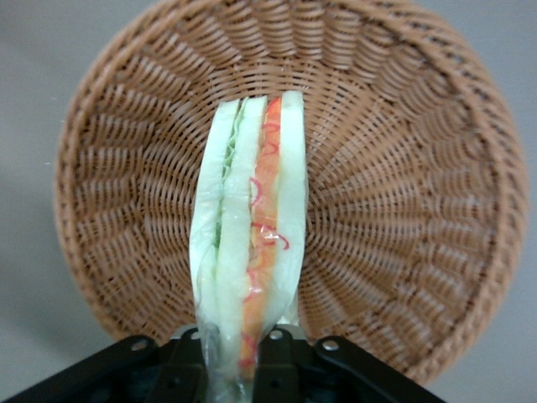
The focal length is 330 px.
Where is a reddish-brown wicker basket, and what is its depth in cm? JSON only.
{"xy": [404, 192], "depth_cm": 22.8}
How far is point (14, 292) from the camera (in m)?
0.302
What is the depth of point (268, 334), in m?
0.120
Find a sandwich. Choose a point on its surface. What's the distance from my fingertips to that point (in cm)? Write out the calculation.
Where the fingertips would meet: pixel (246, 310), depth: about 16.3 cm
Sandwich: pixel (248, 243), depth: about 13.3 cm
Ahead = object depth - fingertip depth = 13.3 - 16.3 = -3.0 cm
Right of the fingertips: about 0.3 cm
Down from the fingertips: about -3.7 cm
Total distance = sqrt(ahead^2 + right^2 + down^2) = sqrt((-3.0)^2 + 0.3^2 + (-3.7)^2) = 4.8 cm
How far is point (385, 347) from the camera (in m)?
0.236
